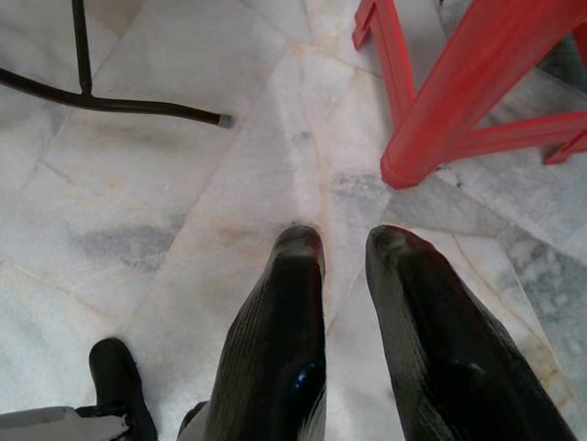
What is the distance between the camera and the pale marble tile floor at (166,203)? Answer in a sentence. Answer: The depth of the pale marble tile floor at (166,203) is 69.3 centimetres.
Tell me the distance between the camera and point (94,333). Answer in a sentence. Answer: As far as I can tell, point (94,333) is 65.3 centimetres from the camera.
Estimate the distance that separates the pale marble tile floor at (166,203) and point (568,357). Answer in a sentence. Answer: The pale marble tile floor at (166,203) and point (568,357) are 75.3 centimetres apart.
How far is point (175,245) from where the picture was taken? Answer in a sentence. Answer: The distance from the camera to point (175,245) comes out to 67.6 centimetres.
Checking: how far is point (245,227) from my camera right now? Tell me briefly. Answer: From the lens, point (245,227) is about 67.8 centimetres away.
